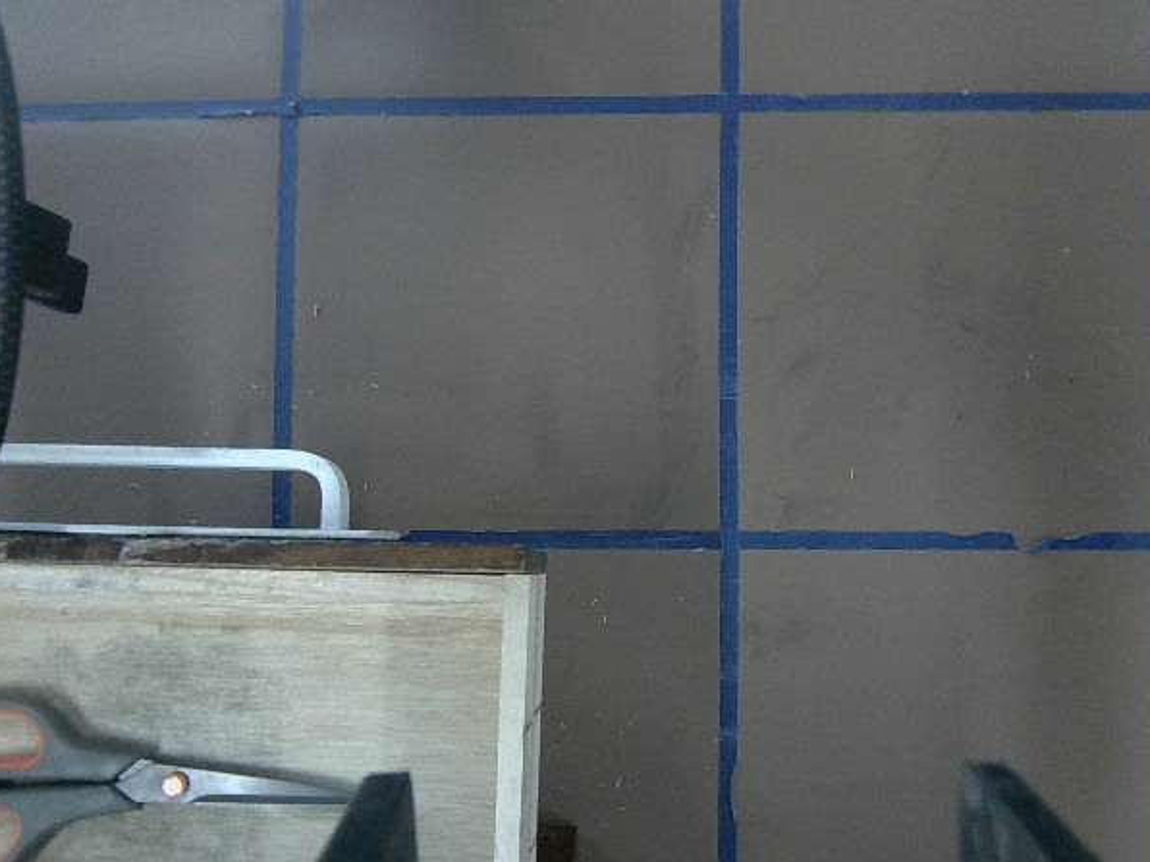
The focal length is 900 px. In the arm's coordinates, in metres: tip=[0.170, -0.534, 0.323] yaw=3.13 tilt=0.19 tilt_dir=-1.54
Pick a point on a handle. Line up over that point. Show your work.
Handle: at (27, 814)
Going straight down, the gripper lands at: (649, 625)
Error right in the image ≈ -0.249 m
Error up in the image ≈ -0.057 m
Image right, in the arm's axes = (cos(yaw), sin(yaw)) = (cos(3.13), sin(3.13)) = (-1.000, 0.012)
Image up, in the arm's axes = (-sin(yaw), cos(yaw)) = (-0.012, -1.000)
Move = error right × image right + error up × image up = -0.249 × (-1.000, 0.012) + (-0.057) × (-0.012, -1.000) = (0.250, 0.054) m
New position = tip + move = (0.170, -0.534) + (0.250, 0.054) = (0.420, -0.480) m
Distance to move = √(0.250² + 0.054²) = 0.256 m
Lined up already (within 0.02 m)? 0.256 ≥ 0.02, so no
